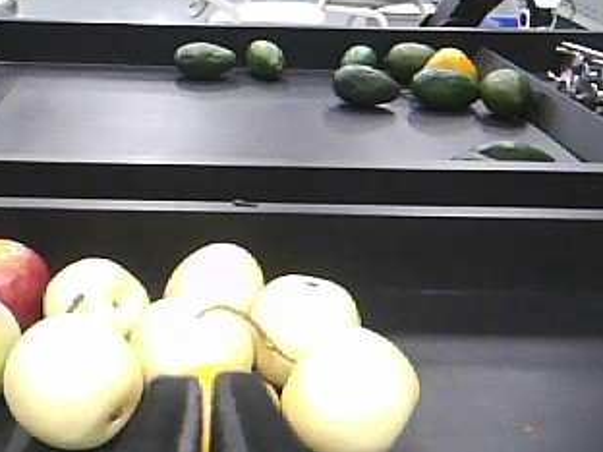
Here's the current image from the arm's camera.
- Estimate the distance from the camera to point [344, 404]. A rough figure will do.
- I'd say 57 cm.
- Pick the nearer of point [323, 43] and point [215, 275].
- Going with point [215, 275].
- Can you tell how far point [292, 64] is from the camera? A rough figure will do.
- Roughly 158 cm from the viewpoint.
